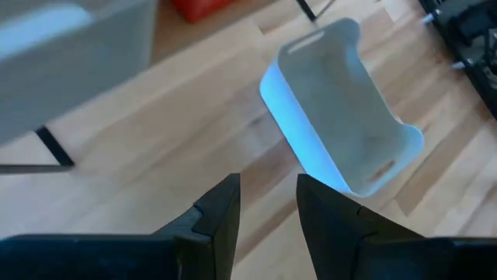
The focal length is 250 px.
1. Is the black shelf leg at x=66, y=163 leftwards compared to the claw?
Yes.
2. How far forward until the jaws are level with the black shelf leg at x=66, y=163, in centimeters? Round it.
15
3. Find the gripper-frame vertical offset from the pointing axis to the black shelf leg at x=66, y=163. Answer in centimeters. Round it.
down by 6
